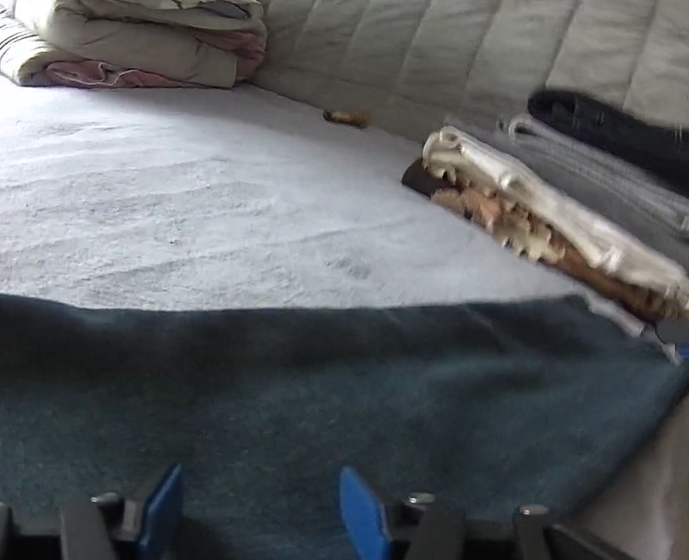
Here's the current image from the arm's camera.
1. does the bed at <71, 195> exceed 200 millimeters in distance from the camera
yep
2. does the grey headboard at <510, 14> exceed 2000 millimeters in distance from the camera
nope
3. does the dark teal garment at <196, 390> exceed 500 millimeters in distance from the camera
nope
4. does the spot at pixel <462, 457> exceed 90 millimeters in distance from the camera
yep
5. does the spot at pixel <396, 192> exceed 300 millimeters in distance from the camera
yep
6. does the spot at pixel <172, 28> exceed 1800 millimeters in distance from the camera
nope
